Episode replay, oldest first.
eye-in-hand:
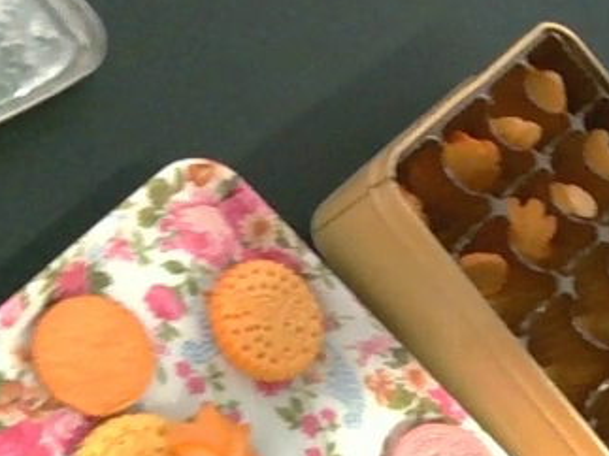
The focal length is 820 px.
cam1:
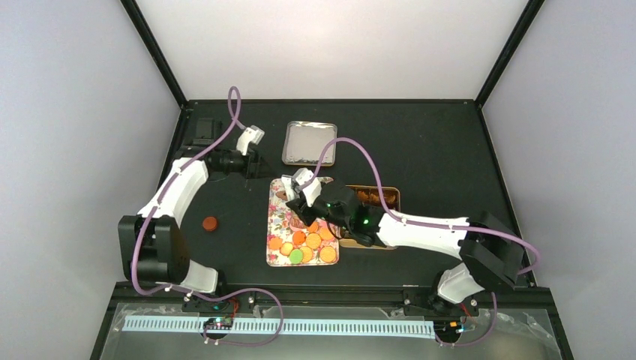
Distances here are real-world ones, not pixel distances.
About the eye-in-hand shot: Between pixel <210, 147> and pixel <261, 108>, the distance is 38 millimeters.
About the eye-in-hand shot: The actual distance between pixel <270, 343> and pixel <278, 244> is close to 44 millimeters.
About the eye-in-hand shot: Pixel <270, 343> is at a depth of 312 millimeters.
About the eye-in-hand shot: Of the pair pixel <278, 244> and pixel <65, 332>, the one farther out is pixel <278, 244>.
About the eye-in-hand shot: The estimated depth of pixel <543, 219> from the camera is 377 millimeters.
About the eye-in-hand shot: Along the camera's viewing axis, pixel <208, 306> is 315 millimeters out.
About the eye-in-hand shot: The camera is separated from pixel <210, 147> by 349 millimeters.
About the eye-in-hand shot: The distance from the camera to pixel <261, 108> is 374 millimeters.
